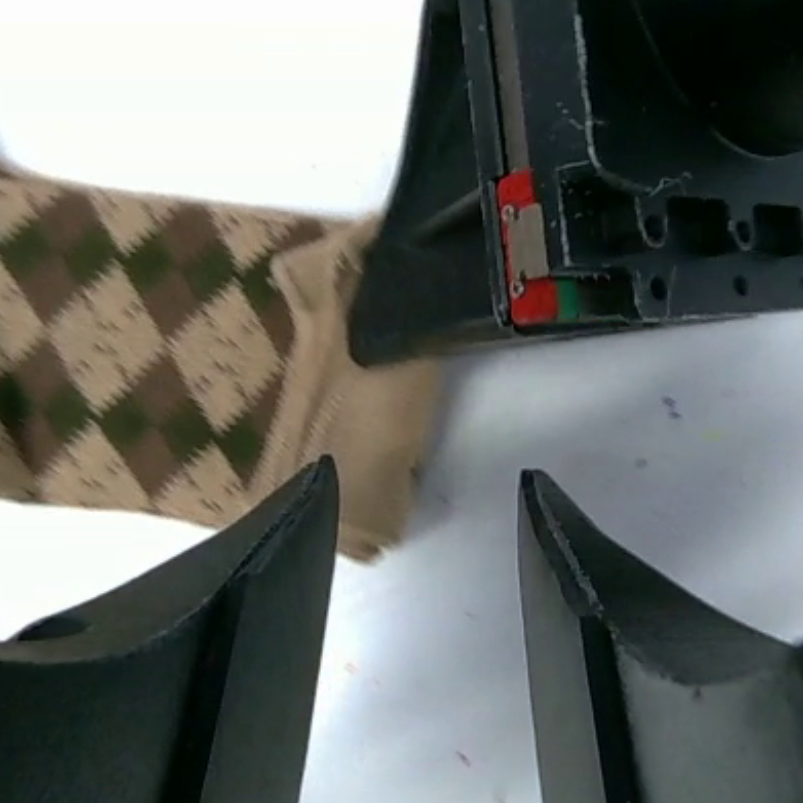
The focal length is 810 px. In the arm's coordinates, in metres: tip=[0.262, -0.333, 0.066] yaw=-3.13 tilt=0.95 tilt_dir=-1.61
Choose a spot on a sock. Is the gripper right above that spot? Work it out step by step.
Sock: pixel (72, 333)
Going straight down, the gripper lands at: (422, 472)
Error right in the image ≈ -0.089 m
Error up in the image ≈ 0.034 m
Image right, in the arm's axes = (cos(yaw), sin(yaw)) = (cos(-3.13), sin(-3.13)) = (-1.000, -0.012)
Image up, in the arm's axes = (-sin(yaw), cos(yaw)) = (0.012, -1.000)
Move = error right · image right + error up · image up = -0.089 · (-1.000, -0.012) + 0.034 · (0.012, -1.000) = (0.089, -0.033) m
New position = tip + move = (0.262, -0.333) + (0.089, -0.033) = (0.351, -0.366) m
Length of the move = √(0.089² + (-0.033)²) = 0.095 m
Lined up (within 0.02 m)? 0.095 ≥ 0.02, so no
